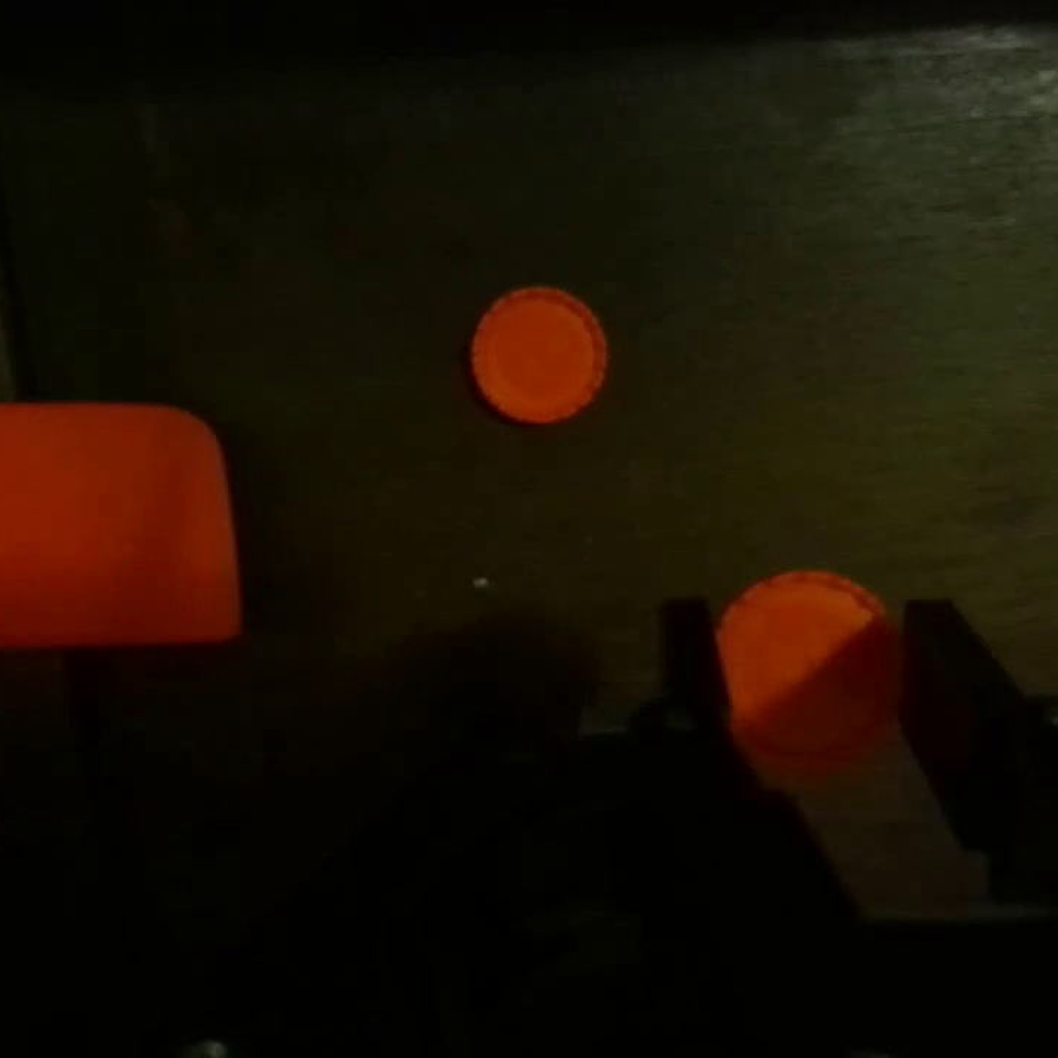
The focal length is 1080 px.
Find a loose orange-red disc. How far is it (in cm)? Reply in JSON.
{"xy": [540, 354], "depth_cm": 25.6}
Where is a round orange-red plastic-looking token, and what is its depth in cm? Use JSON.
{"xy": [804, 670], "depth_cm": 18.2}
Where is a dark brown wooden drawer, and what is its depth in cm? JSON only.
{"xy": [997, 294], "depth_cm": 26.4}
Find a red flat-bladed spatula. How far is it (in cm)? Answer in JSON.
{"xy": [44, 529], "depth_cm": 25.5}
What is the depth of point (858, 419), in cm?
26.9
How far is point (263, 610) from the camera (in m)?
0.27
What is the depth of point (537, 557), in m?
0.27
